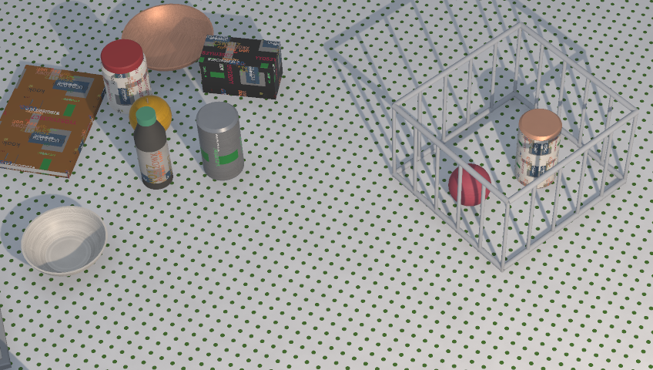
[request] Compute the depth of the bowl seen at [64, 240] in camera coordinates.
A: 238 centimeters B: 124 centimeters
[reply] A
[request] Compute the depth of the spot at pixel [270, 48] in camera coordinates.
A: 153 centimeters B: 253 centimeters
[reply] B
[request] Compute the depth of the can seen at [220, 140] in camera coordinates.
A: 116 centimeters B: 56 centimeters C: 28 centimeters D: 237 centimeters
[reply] D
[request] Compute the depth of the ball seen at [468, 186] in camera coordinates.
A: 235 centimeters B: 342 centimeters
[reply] A
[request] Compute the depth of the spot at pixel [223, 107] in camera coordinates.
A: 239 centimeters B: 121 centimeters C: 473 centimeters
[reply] A
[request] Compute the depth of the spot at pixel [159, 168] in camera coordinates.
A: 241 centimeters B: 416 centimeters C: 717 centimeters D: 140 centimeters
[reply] A
